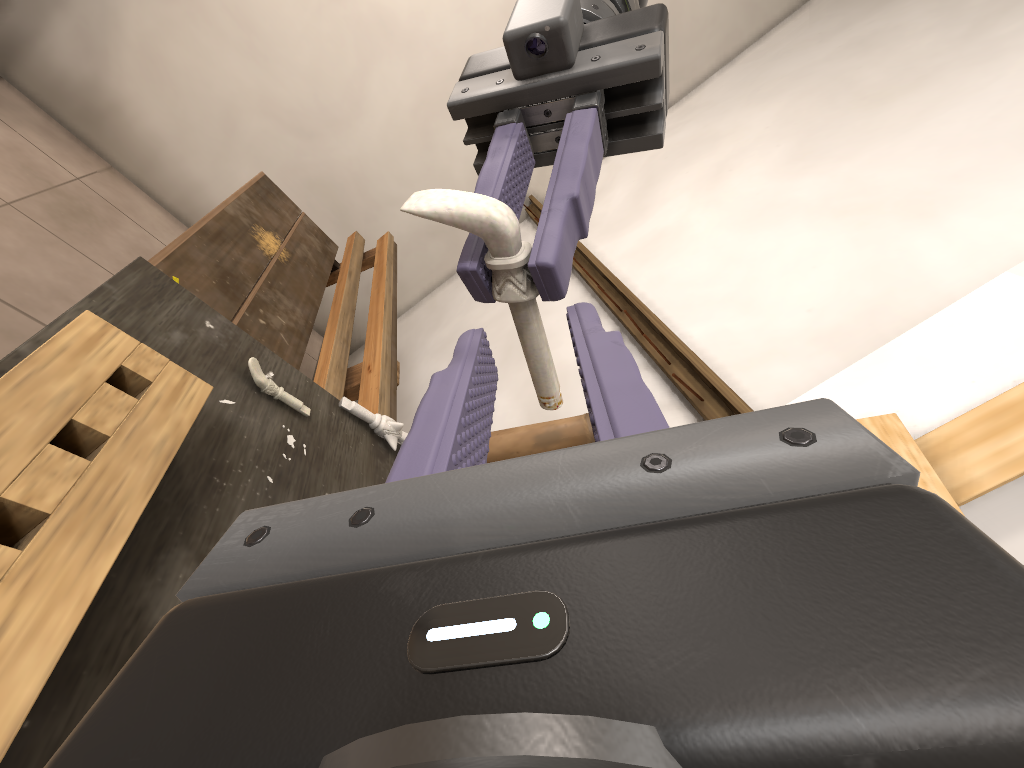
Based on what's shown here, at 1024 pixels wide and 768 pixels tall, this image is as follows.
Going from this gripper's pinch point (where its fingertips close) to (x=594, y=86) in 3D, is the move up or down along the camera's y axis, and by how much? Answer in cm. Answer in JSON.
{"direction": "up", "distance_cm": 12.7}

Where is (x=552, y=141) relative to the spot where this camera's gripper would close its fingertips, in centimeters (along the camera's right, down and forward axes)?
(1.4, -11.7, 5.4)

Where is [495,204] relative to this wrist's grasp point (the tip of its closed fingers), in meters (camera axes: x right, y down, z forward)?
(-0.015, -0.052, -0.017)

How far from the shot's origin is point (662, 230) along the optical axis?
1.245 meters

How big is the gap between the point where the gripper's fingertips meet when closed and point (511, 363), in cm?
108.3

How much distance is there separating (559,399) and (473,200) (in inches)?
4.70

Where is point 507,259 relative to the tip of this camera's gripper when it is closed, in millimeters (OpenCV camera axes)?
(-10, -34, -7)

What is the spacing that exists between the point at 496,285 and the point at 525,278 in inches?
0.56

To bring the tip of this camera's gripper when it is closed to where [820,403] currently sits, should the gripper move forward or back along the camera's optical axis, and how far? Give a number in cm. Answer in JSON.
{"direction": "back", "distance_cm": 11.6}

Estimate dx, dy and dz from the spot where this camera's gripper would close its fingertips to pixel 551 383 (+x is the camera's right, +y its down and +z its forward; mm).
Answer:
(13, 18, 49)

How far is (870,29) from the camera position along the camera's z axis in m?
1.269

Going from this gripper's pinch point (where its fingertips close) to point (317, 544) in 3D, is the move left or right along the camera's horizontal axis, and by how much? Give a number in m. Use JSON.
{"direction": "left", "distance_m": 0.040}

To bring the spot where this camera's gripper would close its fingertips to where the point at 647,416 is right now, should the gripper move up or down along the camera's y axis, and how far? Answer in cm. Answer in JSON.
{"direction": "down", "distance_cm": 2.5}

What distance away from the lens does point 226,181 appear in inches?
61.49

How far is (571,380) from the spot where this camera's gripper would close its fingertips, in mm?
901

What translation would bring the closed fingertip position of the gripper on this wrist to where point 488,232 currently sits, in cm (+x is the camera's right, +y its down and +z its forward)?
(-1.7, -4.2, -1.6)

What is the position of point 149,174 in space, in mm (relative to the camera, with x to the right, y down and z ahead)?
(-1270, -734, 1503)

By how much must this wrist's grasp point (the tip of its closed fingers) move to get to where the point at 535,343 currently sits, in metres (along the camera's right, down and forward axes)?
(0.004, -0.002, 0.027)

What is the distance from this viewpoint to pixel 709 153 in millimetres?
1355

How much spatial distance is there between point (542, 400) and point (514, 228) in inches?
4.11
